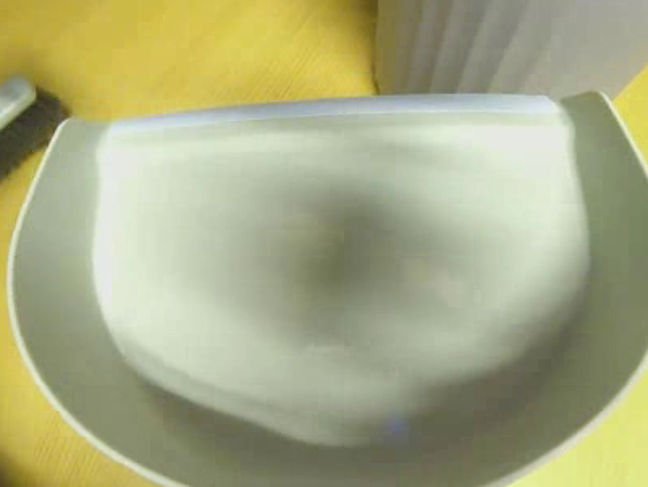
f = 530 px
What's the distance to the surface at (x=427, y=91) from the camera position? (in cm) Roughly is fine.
30 cm
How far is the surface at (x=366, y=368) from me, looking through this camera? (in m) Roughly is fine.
0.15 m
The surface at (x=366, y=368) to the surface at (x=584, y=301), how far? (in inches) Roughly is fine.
3 in
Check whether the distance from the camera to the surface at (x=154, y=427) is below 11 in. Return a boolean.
true
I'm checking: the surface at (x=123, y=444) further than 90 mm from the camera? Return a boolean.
true
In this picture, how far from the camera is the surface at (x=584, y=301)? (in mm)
146 mm
